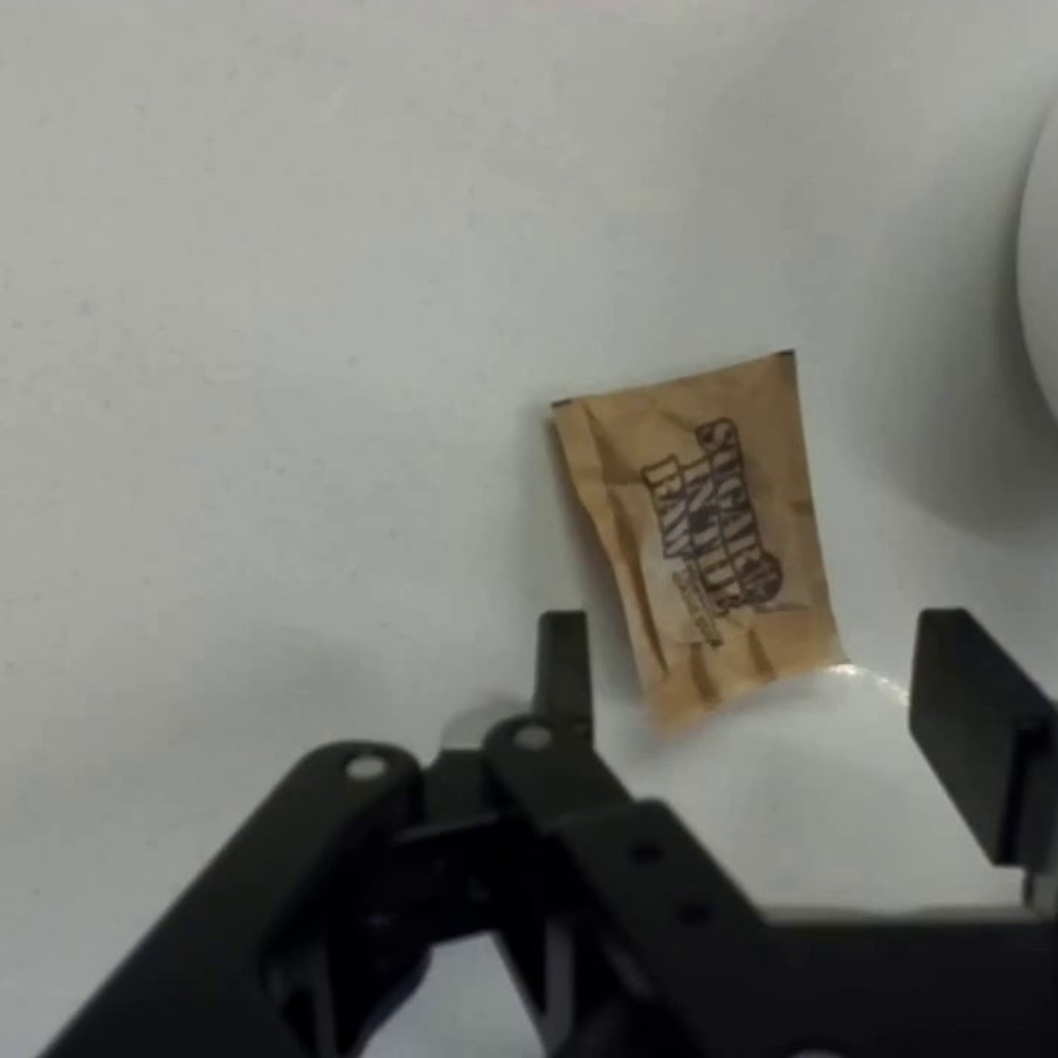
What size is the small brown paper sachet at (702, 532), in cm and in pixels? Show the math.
Physical size: about 6.2 cm
Edges: (668, 379), (740, 699)
Size in pixels = sqrt((740 - 668)^2 + (699 - 379)^2) = 328 px
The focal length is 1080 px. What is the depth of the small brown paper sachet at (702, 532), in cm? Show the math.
Depth = focal length * physical size / size in pixels = 1080 * 6.2 / 328 = 20.4 cm
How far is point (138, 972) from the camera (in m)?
0.088
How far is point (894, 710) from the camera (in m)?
0.222
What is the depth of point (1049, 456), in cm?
22.8
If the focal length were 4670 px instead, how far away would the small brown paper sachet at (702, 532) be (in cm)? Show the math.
Depth = focal length * physical size / size in pixels = 4670 * 6.2 / 328 = 88.3 cm
